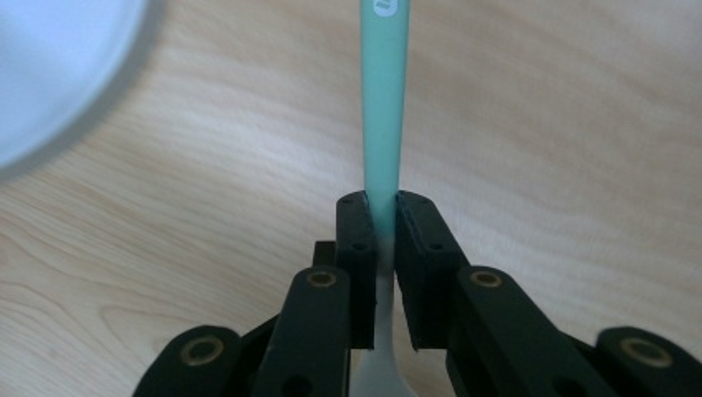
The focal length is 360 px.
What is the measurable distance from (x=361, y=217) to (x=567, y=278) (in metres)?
0.122

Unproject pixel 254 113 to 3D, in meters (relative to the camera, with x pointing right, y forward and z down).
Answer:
(-0.048, 0.178, -0.042)

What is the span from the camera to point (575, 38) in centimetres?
17.8

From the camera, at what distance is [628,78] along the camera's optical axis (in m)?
0.173

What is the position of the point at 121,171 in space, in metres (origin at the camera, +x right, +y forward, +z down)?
(-0.113, 0.176, -0.013)

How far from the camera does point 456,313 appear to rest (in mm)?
73

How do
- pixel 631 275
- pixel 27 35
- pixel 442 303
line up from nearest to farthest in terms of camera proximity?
pixel 442 303
pixel 631 275
pixel 27 35

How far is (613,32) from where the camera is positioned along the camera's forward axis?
17.8 cm

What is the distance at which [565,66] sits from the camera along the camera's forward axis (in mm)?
176

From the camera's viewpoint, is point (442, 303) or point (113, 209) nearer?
point (442, 303)

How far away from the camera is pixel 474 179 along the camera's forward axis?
169mm

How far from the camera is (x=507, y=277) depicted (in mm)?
70

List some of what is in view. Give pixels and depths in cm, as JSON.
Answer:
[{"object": "green handle", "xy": [383, 108], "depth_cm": 8.5}]

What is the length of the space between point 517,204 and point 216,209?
14.2 cm

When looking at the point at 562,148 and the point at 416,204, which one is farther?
the point at 562,148

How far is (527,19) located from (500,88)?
0.041 m

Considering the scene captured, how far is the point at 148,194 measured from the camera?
17.4 centimetres
